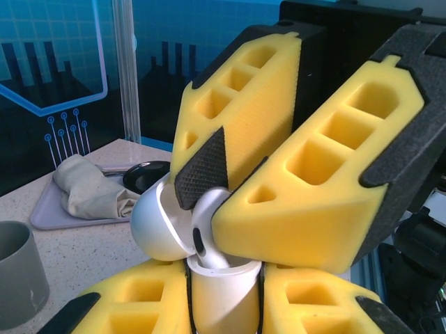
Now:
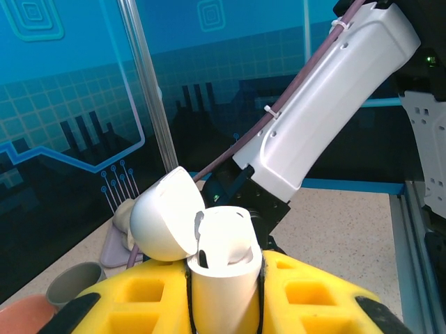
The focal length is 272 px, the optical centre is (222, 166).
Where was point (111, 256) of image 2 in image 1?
[45, 216]
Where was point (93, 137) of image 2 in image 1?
[44, 73]
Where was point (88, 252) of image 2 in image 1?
[16, 207]
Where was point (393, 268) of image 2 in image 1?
[347, 273]
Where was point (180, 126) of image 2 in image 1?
[151, 87]
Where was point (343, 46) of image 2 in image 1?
hidden
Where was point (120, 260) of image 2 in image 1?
[55, 223]
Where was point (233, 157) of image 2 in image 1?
moved
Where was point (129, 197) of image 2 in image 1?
[77, 152]
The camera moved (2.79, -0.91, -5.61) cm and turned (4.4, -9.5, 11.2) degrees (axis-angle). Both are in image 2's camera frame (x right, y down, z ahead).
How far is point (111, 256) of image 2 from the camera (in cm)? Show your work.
Same point in image 1: (45, 216)
Lens distortion: small
With the camera's turn undone = (45, 216) rotated by (-4.4, 9.5, -11.2) degrees = (114, 260)
Parallax in y = 260 - 256 = 4 px, too small to triangulate
Estimated depth ≈ 61.5 cm
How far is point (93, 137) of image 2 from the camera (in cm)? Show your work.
Same point in image 1: (44, 73)
Lens distortion: small
With the camera's turn undone = (44, 73) rotated by (-4.4, 9.5, -11.2) degrees = (94, 131)
Parallax in y = 131 - 137 = -6 px, too small to triangulate
Estimated depth ≈ 73.0 cm
